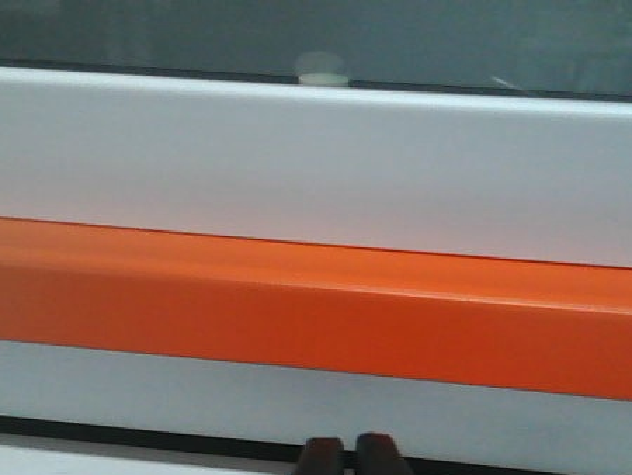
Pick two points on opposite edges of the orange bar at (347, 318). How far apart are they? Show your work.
Real size: about 3.2 cm
Endpoints: (343, 370), (353, 248)
Apparent size = sqrt((353 - 343)^2 + (370 - 248)^2) = 122 px
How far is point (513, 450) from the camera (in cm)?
20.6
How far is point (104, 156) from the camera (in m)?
0.18
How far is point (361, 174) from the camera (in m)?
0.17
